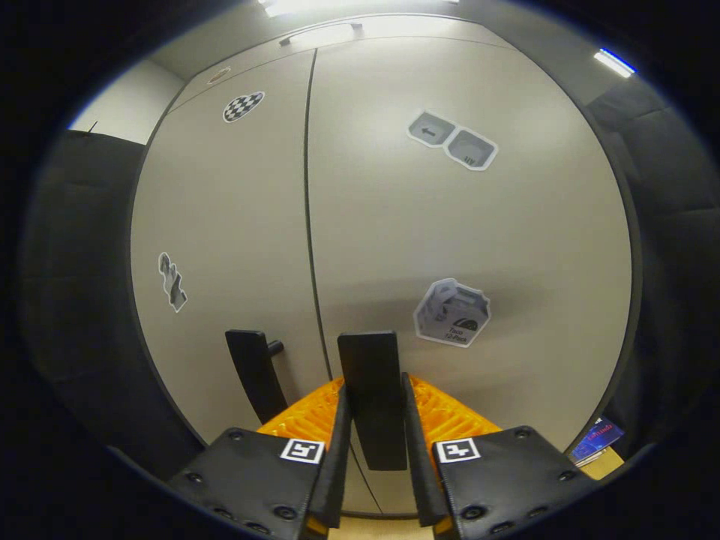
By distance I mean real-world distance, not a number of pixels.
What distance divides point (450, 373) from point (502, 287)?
74 millimetres

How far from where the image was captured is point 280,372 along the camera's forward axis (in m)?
0.163

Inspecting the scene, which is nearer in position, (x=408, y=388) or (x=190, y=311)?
(x=408, y=388)

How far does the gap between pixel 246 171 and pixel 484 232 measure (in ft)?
0.607

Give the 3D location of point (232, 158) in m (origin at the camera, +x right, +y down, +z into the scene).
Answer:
(-0.114, -0.110, 0.168)

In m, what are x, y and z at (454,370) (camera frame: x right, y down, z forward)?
(0.062, 0.077, 0.139)

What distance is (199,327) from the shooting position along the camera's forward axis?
0.581 ft

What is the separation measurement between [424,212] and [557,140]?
142 millimetres

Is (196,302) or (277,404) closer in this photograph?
(277,404)

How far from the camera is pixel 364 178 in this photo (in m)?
0.147

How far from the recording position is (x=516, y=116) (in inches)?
4.77

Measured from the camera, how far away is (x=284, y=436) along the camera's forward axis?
2.75 inches

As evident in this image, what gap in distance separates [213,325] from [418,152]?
21.9 cm

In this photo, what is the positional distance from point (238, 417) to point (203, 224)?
0.211m

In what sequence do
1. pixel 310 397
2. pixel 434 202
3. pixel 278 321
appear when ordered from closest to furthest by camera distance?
pixel 310 397, pixel 434 202, pixel 278 321

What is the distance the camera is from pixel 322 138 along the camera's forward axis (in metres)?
0.152

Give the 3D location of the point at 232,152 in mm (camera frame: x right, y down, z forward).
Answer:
(-116, -118, 168)

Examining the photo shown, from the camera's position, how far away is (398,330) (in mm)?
146

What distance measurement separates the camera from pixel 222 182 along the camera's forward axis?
169 mm

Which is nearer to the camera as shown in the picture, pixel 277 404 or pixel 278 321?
pixel 277 404

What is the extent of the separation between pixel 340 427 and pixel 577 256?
0.188m

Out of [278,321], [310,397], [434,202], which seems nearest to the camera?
[310,397]

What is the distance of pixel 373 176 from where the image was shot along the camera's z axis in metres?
0.146
